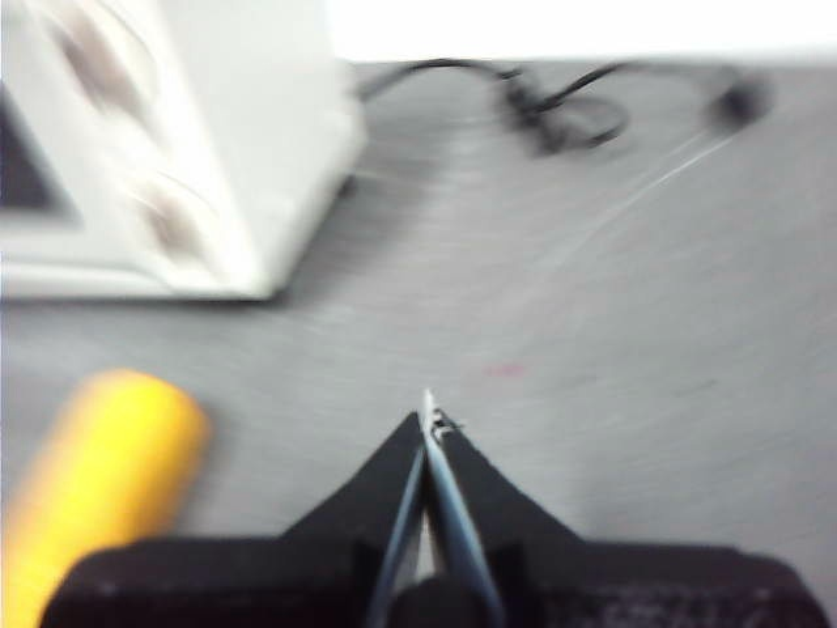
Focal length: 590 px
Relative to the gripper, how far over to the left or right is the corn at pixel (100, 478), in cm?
13.1 left
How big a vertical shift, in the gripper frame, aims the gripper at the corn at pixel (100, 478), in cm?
7.6 down
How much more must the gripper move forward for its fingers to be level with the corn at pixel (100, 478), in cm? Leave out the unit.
8.2
